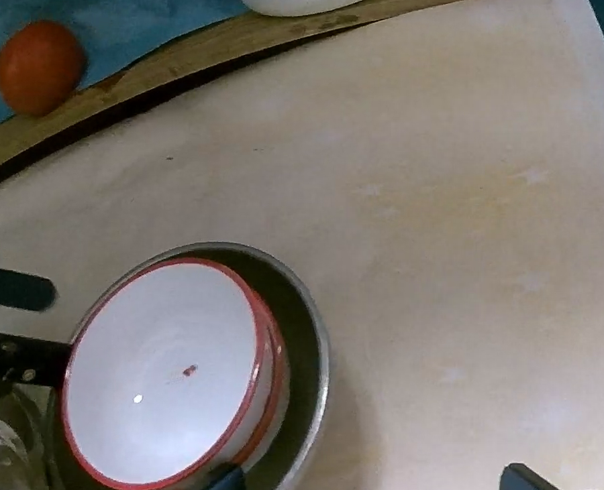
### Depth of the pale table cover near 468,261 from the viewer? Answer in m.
Maybe 0.215m.

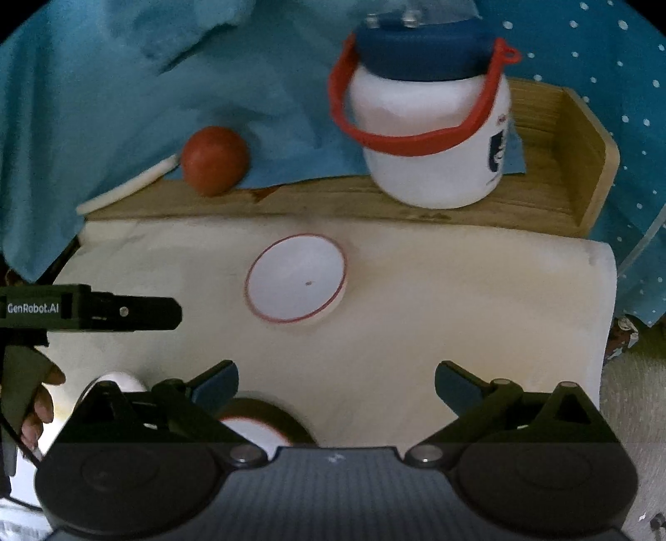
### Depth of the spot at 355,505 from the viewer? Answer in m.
Maybe 0.042m.

